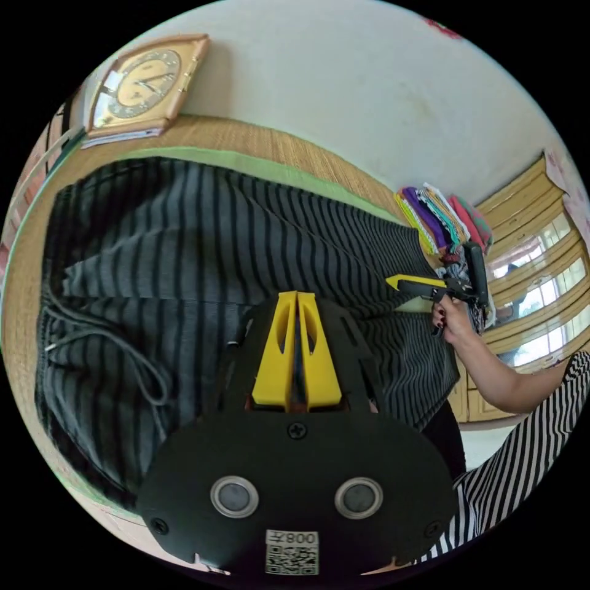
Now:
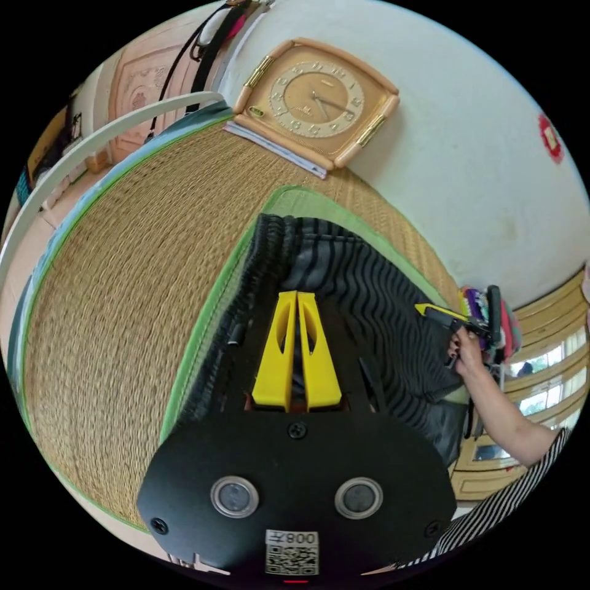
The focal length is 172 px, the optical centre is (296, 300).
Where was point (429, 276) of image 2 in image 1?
[325, 175]
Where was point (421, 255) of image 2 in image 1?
[309, 158]
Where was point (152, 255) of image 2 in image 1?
out of view
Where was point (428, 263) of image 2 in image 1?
[324, 165]
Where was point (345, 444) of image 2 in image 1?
on the gripper
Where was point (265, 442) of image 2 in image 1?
on the gripper
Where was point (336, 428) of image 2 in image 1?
on the gripper
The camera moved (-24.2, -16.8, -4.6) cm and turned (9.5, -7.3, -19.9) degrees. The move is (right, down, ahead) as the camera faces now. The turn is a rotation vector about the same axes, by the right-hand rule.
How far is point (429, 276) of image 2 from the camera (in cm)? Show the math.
Same point in image 1: (325, 175)
Lens distortion: too large to triangulate
Depth by eye: about 54.9 cm
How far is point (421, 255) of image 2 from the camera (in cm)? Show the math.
Same point in image 1: (309, 158)
Lens distortion: too large to triangulate
Depth by eye: about 56.5 cm
